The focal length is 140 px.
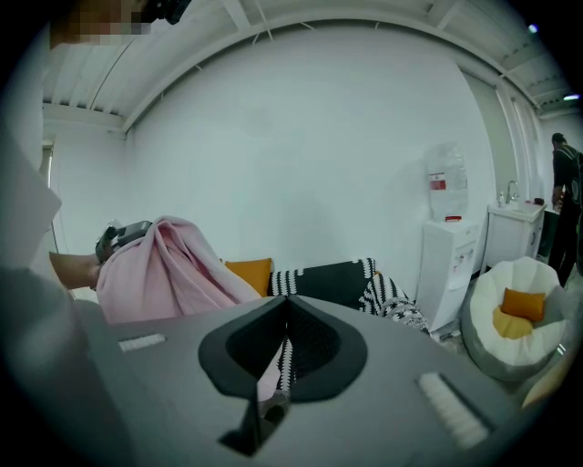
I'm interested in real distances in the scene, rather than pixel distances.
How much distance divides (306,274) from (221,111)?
161.1 cm

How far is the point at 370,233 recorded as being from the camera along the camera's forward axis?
949 millimetres

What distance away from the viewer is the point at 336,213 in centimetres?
96.5

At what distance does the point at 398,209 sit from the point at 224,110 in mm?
1679

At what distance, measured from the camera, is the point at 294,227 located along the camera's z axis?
1041 millimetres

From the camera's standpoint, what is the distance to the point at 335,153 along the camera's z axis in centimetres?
87.4

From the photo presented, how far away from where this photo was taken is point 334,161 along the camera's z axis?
2.915 feet

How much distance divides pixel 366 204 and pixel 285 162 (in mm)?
668

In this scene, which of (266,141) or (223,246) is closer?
(266,141)

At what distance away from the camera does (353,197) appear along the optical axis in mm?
919

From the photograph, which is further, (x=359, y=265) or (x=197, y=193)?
(x=197, y=193)

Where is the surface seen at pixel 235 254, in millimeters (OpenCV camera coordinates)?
(-478, 218, 1189)

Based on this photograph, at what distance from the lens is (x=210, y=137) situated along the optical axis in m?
1.012

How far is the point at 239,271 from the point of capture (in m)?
1.095

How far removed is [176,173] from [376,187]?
186.6 cm

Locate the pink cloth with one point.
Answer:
[154, 264]

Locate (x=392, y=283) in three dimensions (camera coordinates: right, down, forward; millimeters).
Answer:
(723, 364, 790)

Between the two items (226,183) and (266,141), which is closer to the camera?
(266,141)
